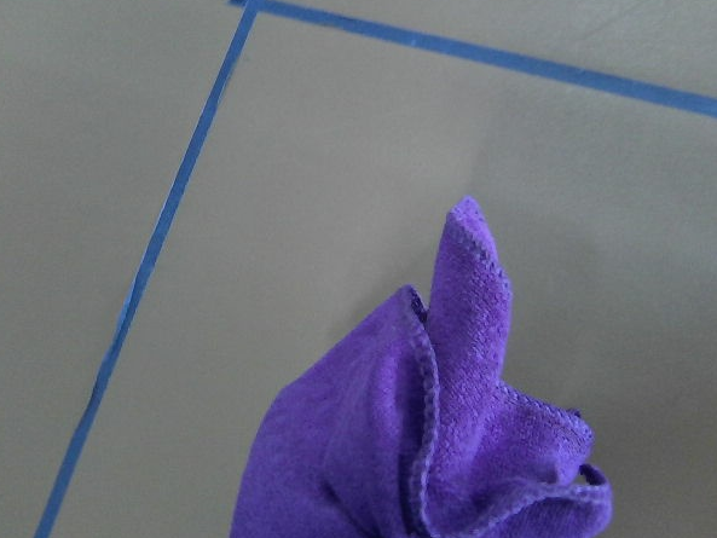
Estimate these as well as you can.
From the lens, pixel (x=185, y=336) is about 34.4 cm away.
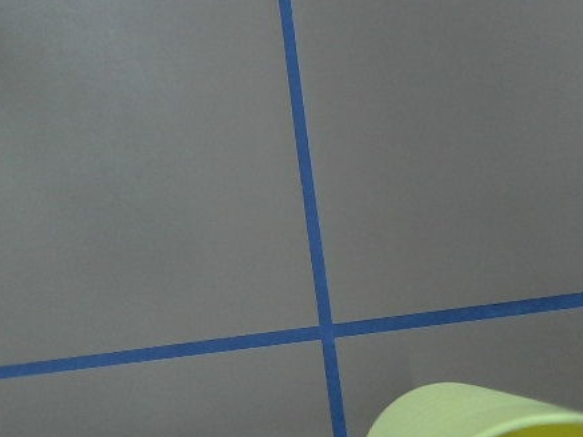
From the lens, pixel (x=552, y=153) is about 43.5 cm away.
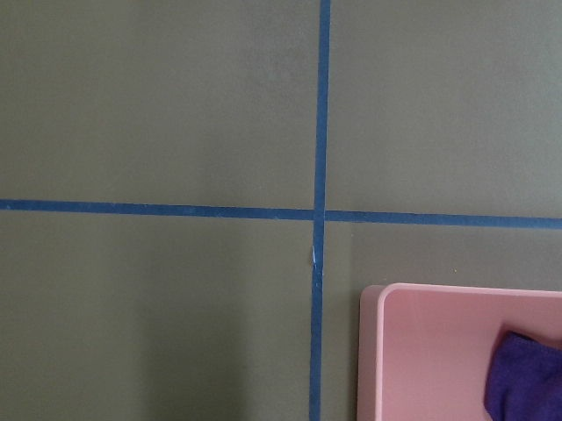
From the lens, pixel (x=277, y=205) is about 38.0 cm away.
